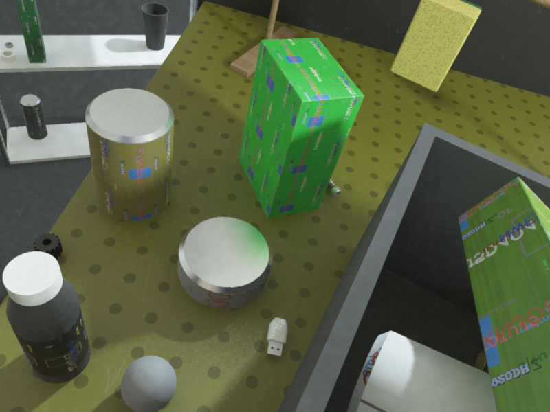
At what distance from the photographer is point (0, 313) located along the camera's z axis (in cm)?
37.3

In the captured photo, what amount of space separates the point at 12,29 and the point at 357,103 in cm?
181.2

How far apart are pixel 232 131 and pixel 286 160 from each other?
6.63 inches

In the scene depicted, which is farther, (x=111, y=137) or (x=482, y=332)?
(x=111, y=137)

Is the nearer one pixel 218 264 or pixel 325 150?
pixel 218 264

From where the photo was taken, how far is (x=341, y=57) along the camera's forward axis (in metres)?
0.752

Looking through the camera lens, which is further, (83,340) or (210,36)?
(210,36)

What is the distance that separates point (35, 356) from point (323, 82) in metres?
0.308

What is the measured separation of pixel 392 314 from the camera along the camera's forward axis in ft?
1.449

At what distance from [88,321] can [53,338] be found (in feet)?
0.288

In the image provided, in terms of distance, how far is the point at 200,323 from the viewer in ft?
1.314

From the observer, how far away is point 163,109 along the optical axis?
0.408 meters

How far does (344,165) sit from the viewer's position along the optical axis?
0.576m

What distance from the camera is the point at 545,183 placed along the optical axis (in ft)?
1.135

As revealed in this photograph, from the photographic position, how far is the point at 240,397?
0.366m

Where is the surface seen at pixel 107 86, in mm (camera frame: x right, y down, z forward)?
(-597, -425, 1638)

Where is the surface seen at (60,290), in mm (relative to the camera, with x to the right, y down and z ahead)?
(-133, 52, 285)

